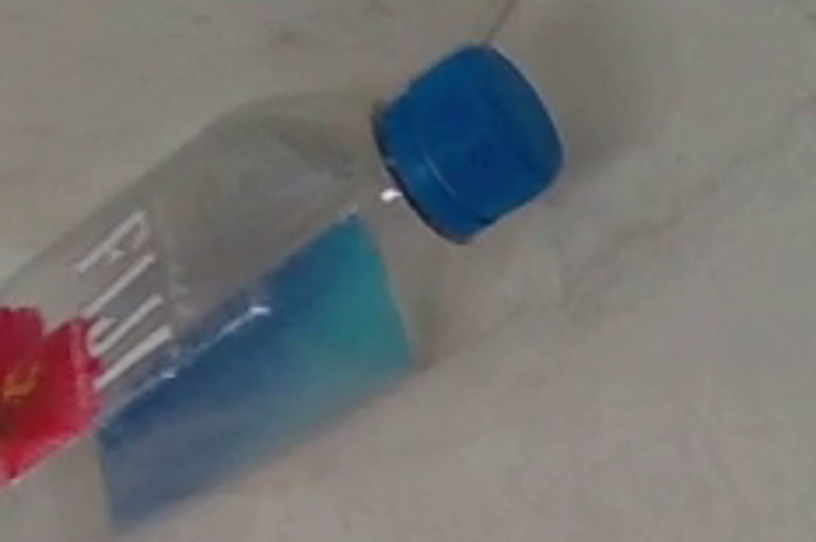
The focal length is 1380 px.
Operator: Which would need the larger protective sleeve, the ribbed blue cap at (474, 148) or the blue-labelled bottle at (239, 298)?
[a] the blue-labelled bottle
[b] the ribbed blue cap
Robot: a
Operator: Suppose a life-size photo of the ribbed blue cap at (474, 148) is scaled to the real-world size of the blue-labelled bottle at (239, 298). Does it get reduced?
[a] no
[b] yes
Robot: a
Operator: Sliding the red flower label at (29, 375) straight sideways in the image until it meets the ribbed blue cap at (474, 148), which direction would it travel: left or right?
[a] left
[b] right
Robot: b
Operator: In a left-right flipped copy of this picture, which side would the ribbed blue cap at (474, 148) be on relative to the blue-labelled bottle at (239, 298), right or left?
[a] right
[b] left
Robot: b
Operator: If a tool sweeps the red flower label at (29, 375) leftward in the camera image, does the red flower label at (29, 375) get closer to the blue-labelled bottle at (239, 298)?
[a] no
[b] yes
Robot: a
Operator: If the image is read out row by row starting from the top, is the red flower label at (29, 375) reached before the ribbed blue cap at (474, 148)?
[a] yes
[b] no
Robot: b
